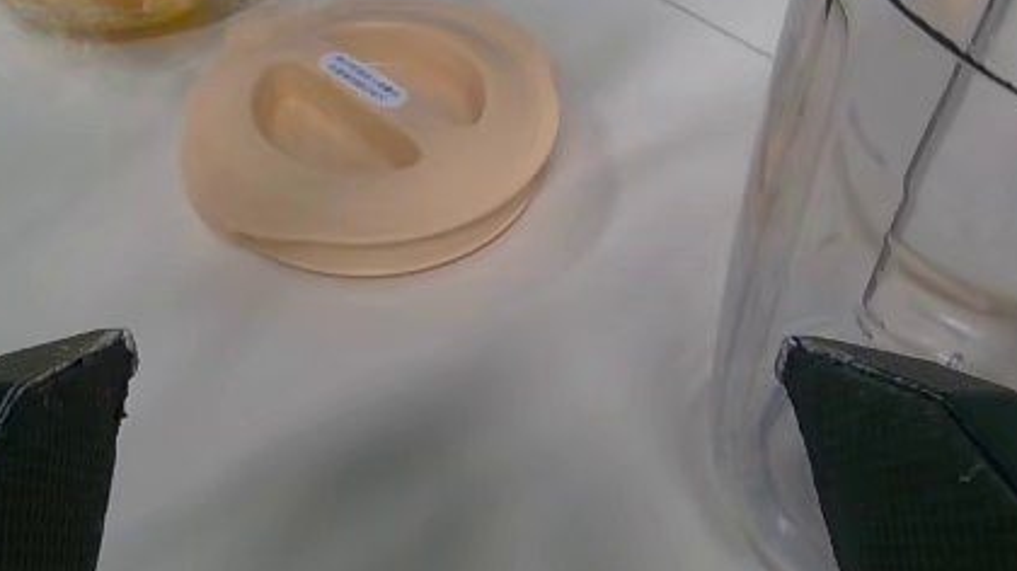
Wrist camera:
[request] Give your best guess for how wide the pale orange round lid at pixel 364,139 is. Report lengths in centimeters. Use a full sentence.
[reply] The span of the pale orange round lid at pixel 364,139 from edge to edge is 12.4 cm.
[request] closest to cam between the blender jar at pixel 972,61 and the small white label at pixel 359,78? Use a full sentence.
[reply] Between the blender jar at pixel 972,61 and the small white label at pixel 359,78, the one closer to the camera is the blender jar.
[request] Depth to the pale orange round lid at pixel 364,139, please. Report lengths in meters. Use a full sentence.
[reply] The pale orange round lid at pixel 364,139 lies at roughly 0.320 m from the camera.
